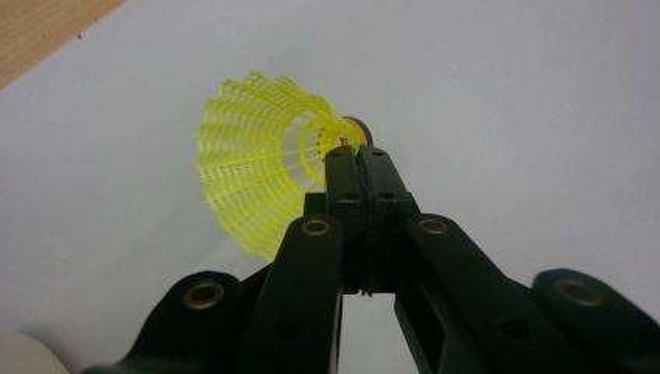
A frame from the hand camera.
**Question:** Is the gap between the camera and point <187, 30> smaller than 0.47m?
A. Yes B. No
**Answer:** A.

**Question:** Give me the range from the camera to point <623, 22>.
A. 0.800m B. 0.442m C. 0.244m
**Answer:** C.

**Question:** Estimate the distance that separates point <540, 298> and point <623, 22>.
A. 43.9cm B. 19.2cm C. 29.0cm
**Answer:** C.

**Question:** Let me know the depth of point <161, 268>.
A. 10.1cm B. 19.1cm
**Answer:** B.

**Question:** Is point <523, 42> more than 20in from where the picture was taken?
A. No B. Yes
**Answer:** A.

